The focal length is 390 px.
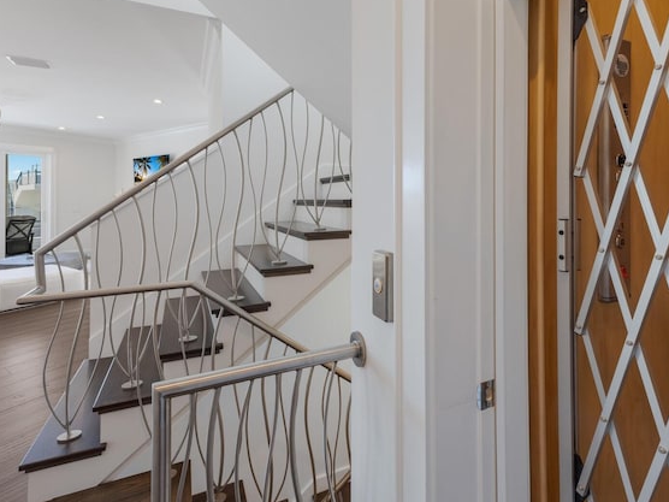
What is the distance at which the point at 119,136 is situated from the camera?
737 centimetres

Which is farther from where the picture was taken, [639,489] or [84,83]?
[84,83]

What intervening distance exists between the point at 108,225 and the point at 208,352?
118cm

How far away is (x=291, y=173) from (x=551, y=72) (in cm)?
286

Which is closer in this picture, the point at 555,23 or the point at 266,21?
the point at 555,23

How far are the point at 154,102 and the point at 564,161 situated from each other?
222 inches

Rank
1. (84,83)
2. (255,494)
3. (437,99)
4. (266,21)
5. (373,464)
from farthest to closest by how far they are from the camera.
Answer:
(84,83)
(255,494)
(266,21)
(373,464)
(437,99)

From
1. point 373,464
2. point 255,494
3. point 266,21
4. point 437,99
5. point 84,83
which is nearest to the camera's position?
point 437,99

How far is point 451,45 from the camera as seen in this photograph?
590mm

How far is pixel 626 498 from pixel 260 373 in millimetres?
725

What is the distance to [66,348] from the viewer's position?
3.42 metres

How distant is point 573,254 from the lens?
65 centimetres

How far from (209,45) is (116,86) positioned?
6.00 ft

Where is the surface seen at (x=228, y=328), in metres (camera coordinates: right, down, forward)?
(-0.61, 0.44, 2.26)

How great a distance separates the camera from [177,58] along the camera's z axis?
3.75 meters

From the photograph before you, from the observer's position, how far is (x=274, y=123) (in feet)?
10.6

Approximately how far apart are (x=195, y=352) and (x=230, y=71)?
2143 millimetres

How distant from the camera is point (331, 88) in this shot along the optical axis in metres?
1.98

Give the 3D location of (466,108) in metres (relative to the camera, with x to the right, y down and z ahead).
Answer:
(0.21, -0.22, 0.61)

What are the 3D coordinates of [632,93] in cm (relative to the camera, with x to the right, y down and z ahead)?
(54, -28, 68)

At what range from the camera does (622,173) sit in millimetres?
607

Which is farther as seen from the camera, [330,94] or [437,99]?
[330,94]

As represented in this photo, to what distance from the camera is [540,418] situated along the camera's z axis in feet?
2.22
